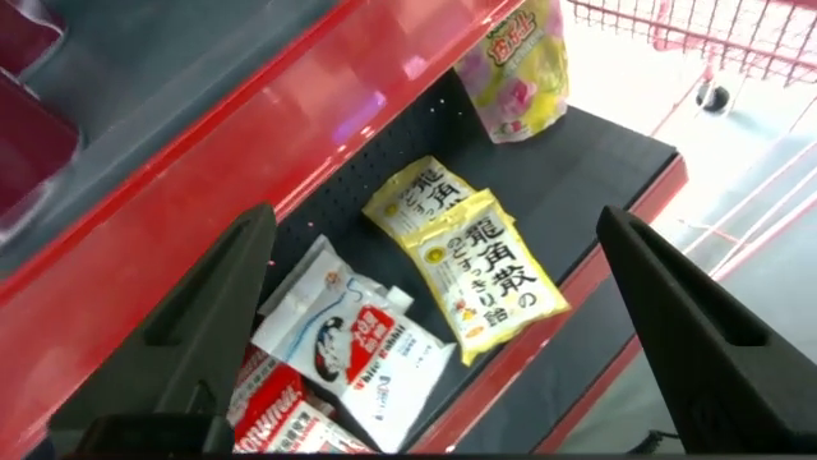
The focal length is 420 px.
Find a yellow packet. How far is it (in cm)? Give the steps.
Pixel: (494, 291)
Edge pixels: (435, 299), (526, 248)
Apparent size = sqrt((526 - 435)^2 + (299 - 248)^2) = 104 px
Real size: about 12.6 cm
Depth = focal length * real size / apparent size = 420 * 12.6 / 104 = 50.9 cm
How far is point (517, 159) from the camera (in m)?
0.602
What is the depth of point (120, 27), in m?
0.191
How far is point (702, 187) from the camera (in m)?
1.022
